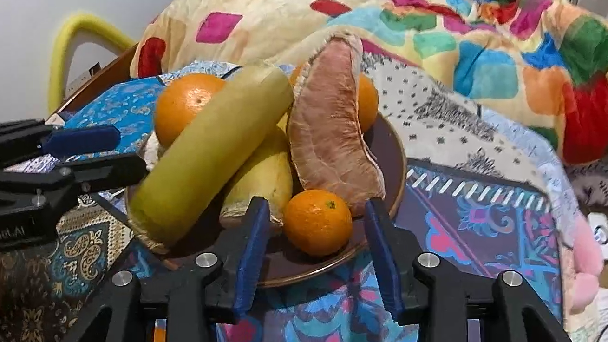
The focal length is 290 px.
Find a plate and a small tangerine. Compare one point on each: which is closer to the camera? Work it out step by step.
Plate: pixel (395, 163), depth ≈ 17.8 cm
Small tangerine: pixel (318, 221), depth ≈ 12.7 cm
Comparison: 12.7 < 17.8
Closer to the camera: small tangerine
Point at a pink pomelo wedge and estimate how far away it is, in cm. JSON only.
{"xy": [332, 131], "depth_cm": 15.0}
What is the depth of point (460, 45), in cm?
41.7
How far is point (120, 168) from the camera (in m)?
0.12
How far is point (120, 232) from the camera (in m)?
0.16
